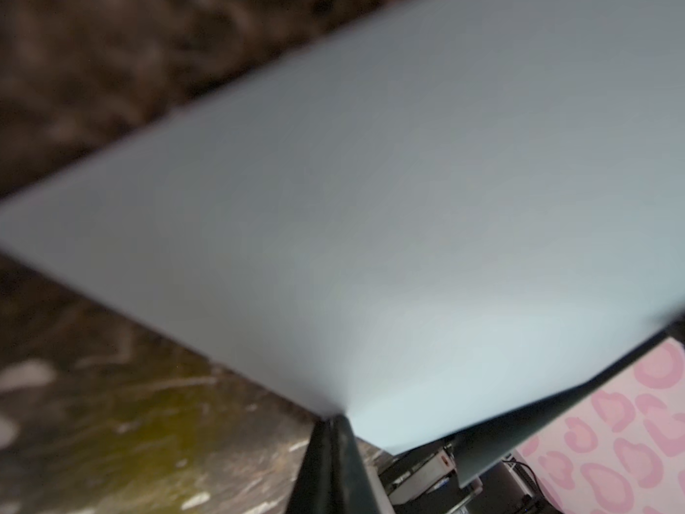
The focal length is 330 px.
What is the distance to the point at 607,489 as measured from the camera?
22.66 inches

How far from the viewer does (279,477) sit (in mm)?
109

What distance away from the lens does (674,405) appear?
19.39 inches

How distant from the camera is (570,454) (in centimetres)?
61.6

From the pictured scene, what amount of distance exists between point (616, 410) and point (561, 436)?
0.113 m

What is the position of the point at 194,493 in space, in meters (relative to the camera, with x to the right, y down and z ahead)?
(-0.039, 0.058, 0.086)

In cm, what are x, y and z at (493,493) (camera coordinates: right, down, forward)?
(15.9, 23.4, 36.0)

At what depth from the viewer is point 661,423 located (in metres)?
0.507

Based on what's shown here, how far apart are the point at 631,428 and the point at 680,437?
2.16 inches

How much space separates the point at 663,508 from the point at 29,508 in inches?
30.36

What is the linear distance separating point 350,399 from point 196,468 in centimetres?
4.3

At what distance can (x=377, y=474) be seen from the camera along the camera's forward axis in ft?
0.750

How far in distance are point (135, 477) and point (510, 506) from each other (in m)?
0.411

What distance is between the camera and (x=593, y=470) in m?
0.589

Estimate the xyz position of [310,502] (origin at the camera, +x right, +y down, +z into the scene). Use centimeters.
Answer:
(-0.6, 4.5, 6.5)

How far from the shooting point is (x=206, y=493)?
9.0 cm

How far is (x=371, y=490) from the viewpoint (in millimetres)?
69
